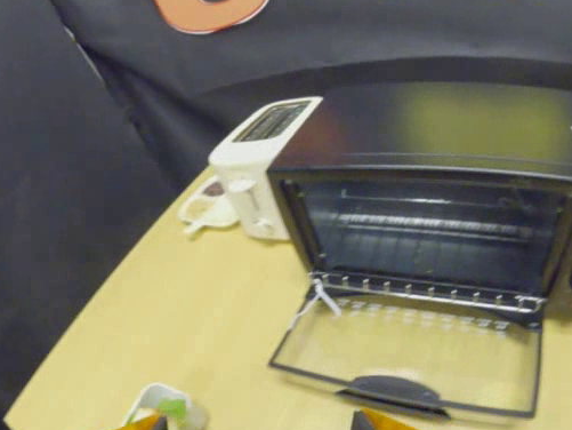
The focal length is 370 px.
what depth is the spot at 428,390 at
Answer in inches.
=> 11.5
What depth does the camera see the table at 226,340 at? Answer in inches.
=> 16.6
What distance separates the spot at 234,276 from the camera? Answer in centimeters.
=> 53.3
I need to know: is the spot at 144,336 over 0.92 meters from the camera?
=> No.
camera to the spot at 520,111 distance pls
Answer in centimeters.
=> 32.0
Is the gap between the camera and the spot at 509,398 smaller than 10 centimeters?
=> No.
